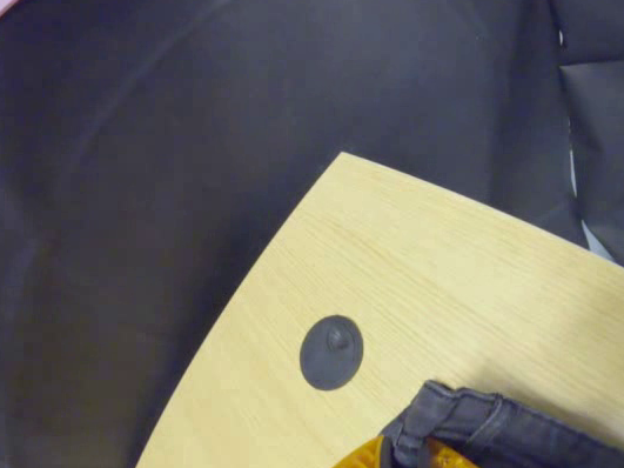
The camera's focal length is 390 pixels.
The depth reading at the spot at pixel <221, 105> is 12.3 inches.
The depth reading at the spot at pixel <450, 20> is 12.7 inches.
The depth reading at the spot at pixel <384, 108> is 14.5 inches.
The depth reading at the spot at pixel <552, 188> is 25.4 inches.
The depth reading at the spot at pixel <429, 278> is 9.0 inches.
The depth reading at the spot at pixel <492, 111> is 15.4 inches.
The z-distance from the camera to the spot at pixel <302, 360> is 10.6 inches.
